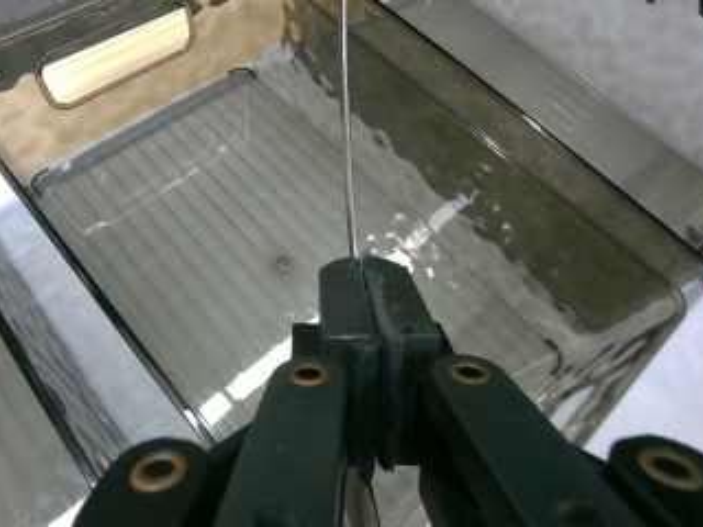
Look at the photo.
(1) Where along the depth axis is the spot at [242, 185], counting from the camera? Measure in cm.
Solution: 26.2 cm.
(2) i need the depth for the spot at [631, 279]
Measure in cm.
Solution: 18.5 cm.
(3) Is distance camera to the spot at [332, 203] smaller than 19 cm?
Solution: No.
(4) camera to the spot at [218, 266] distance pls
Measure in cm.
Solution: 23.8 cm.
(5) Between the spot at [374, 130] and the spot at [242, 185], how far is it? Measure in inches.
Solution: 3.1 in.
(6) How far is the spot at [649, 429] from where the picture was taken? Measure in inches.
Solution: 9.0 in.
